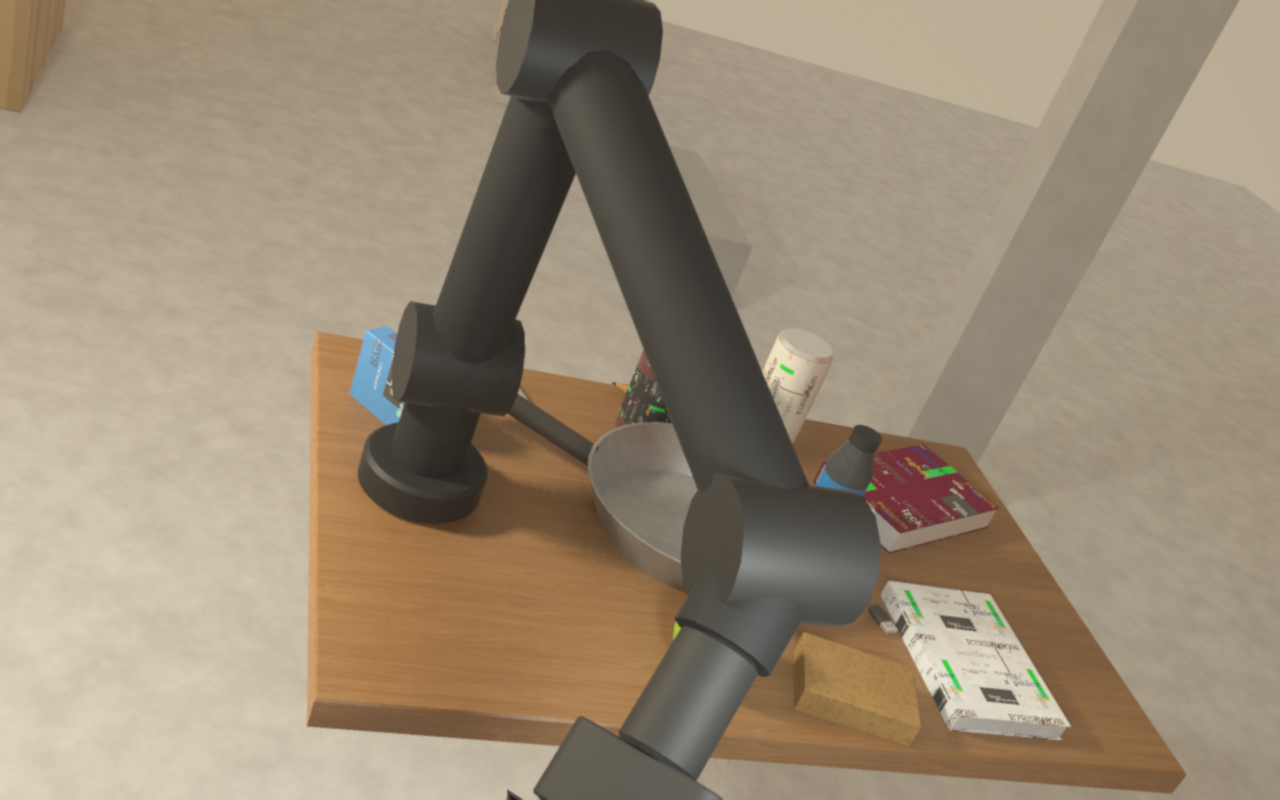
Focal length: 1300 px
Checking: how far is the USB stick located at (882,619) from my camera right now?
[A] 1.9 ft
[B] 6.0 ft
[C] 4.1 ft
[D] 2.7 ft
Answer:
C
Looking at this photo, what's the depth of the box located at (855,689)?
[A] 3.6 ft
[B] 6.6 ft
[C] 1.1 ft
[D] 2.0 ft
Answer:
A
Guess how far the can located at (796,374) is from the lens.
[A] 4.6 ft
[B] 2.9 ft
Answer:
A
